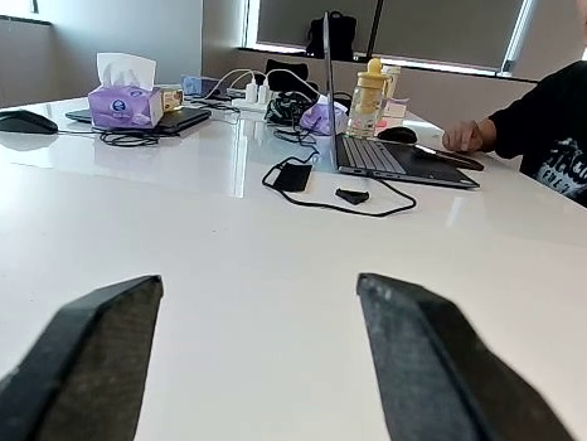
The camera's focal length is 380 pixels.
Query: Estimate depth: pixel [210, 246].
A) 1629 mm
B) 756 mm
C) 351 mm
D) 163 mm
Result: C)
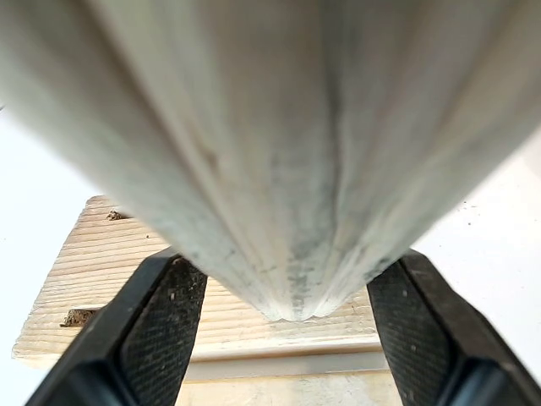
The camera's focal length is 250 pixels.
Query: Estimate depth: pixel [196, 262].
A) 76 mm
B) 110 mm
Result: A)
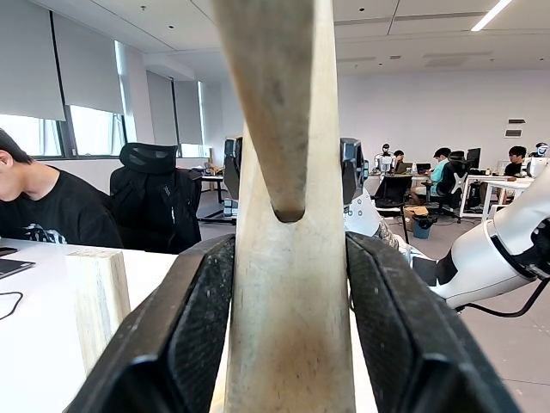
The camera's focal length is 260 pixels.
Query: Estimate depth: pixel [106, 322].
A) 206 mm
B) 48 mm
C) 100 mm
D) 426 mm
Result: A)
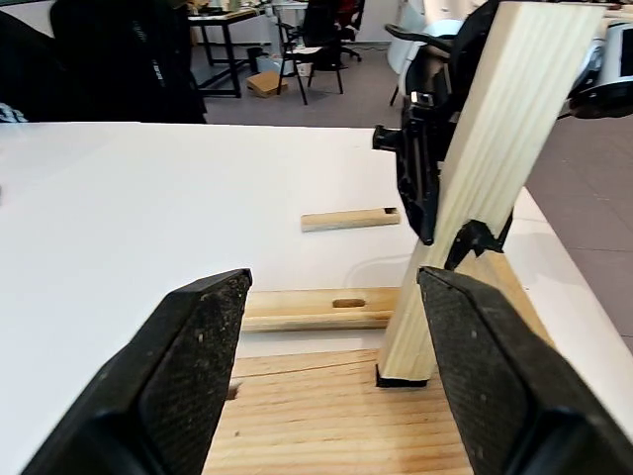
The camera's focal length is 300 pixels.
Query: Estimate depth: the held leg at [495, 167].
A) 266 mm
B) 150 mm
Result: B)
